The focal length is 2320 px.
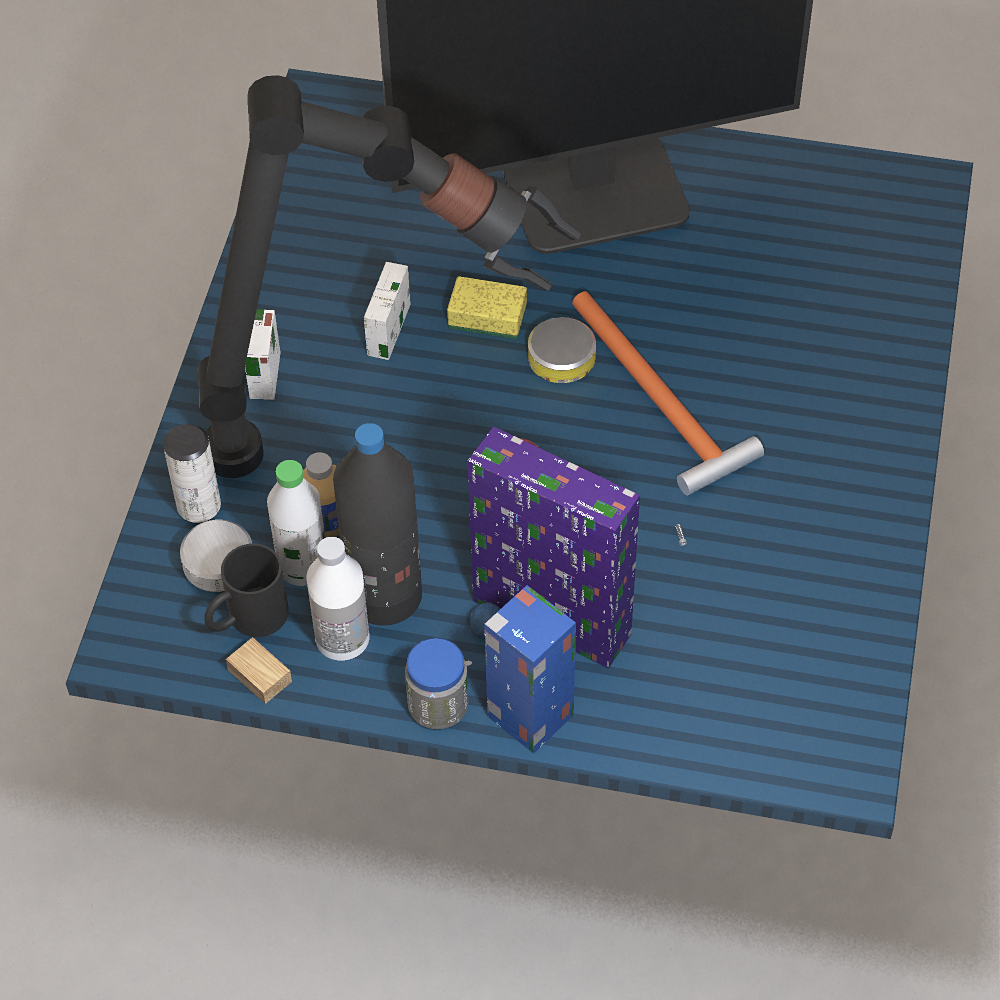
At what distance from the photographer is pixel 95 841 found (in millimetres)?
3497

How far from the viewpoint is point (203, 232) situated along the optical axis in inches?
165.51

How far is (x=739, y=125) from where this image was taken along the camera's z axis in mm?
4341

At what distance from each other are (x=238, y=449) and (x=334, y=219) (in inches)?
16.47

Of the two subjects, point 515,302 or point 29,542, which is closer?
point 515,302

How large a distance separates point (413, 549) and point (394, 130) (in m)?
0.469

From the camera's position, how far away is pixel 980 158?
14.058ft

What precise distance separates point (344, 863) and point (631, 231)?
3.533 feet

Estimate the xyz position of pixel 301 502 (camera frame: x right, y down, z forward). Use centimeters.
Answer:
(-22.3, 0.3, 261.0)

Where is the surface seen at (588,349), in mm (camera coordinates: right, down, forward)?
(110, -187, 2882)

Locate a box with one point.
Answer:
(554, 539)

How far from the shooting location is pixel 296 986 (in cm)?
335.8

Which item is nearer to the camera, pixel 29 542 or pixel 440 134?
pixel 440 134

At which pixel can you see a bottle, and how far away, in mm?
(337, 602), 2567 mm

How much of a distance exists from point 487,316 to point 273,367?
27.7cm

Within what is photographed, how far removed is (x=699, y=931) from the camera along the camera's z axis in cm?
339.9

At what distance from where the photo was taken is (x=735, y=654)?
2.664 m

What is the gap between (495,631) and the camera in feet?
8.050

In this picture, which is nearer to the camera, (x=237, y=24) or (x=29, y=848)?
(x=29, y=848)
